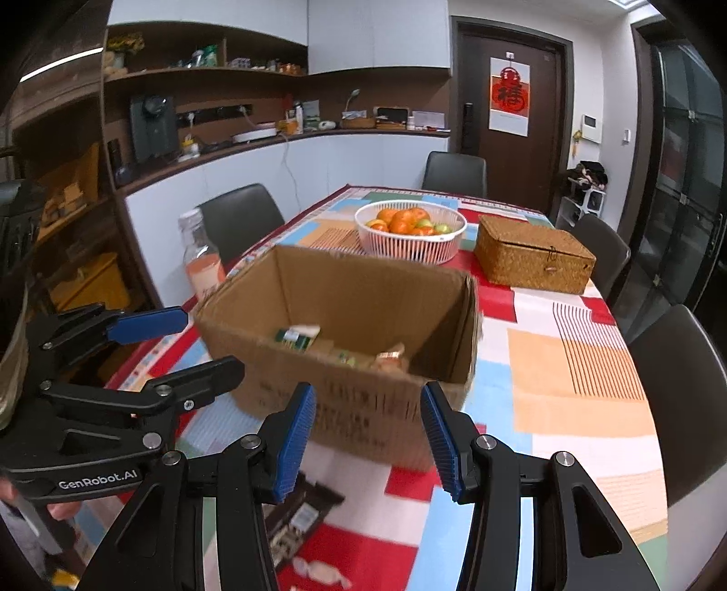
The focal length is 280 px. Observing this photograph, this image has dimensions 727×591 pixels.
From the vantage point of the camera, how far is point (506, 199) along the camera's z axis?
6.826 ft

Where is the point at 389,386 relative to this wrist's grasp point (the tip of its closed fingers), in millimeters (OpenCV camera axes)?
(12, 8, 37)

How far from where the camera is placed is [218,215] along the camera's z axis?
0.805 metres

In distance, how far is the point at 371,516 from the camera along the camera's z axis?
214 millimetres

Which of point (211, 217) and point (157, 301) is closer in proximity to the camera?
point (211, 217)

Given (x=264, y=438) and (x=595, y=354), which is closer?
(x=264, y=438)

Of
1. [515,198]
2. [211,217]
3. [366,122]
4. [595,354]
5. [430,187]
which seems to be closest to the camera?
[595,354]

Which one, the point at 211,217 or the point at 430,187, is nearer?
the point at 211,217

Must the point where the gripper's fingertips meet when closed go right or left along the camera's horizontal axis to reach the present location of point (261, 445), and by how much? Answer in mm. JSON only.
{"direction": "left", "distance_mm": 32}

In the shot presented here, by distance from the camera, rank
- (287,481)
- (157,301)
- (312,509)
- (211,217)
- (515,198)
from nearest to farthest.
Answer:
(287,481), (312,509), (211,217), (157,301), (515,198)

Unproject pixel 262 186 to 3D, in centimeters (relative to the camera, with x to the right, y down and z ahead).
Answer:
(-40.2, -48.5, 94.3)

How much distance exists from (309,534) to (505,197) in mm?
2556

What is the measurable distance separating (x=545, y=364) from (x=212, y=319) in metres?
0.430

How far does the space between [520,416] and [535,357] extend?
11.5 cm

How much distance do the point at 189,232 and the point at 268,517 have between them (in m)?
0.387

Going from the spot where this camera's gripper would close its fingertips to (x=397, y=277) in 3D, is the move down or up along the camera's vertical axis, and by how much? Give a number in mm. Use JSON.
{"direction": "up", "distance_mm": 73}

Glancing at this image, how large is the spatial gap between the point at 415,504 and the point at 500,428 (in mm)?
133

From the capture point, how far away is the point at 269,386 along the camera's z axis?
22.5 centimetres

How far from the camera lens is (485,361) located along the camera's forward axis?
36.3cm

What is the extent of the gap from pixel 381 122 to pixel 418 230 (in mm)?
1706

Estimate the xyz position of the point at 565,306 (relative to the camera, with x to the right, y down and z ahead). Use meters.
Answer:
(0.380, -0.014, 0.443)

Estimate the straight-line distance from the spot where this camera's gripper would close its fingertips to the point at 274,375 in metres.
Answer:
0.110

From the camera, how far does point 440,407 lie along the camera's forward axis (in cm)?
9.4

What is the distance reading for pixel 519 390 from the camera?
0.321m

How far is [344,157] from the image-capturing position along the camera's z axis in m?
1.838

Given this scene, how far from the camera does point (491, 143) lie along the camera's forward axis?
71.89 inches

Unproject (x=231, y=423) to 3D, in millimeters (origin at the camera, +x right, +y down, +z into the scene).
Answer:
(-165, 133, 292)
